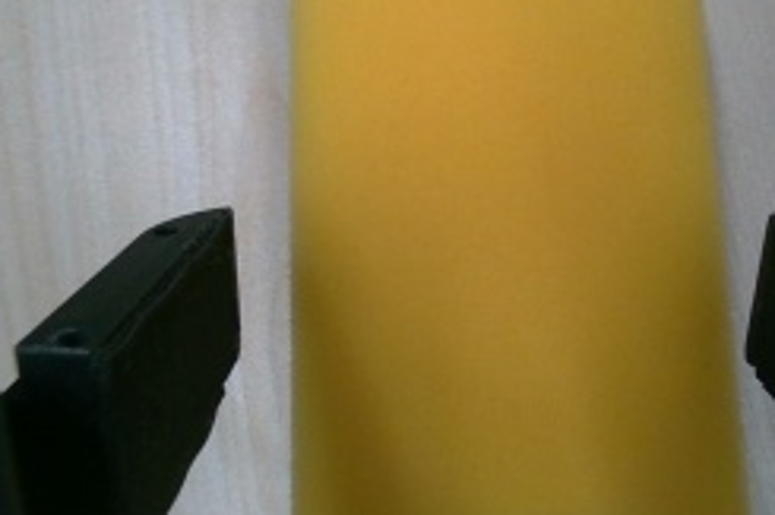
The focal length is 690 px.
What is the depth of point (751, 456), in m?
0.13
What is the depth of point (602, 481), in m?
0.10
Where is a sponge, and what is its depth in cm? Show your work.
Location: (517, 421)
Opposite edges: (294, 240), (718, 222)
Span in pixels = √((718 - 294)² + (240 - 222)²) = 424 px
Physical span ≈ 6.7 cm
Distance = focal length × physical span / span in pixels = 690 × 6.7 / 424 = 10.9 cm
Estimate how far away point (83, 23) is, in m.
0.15
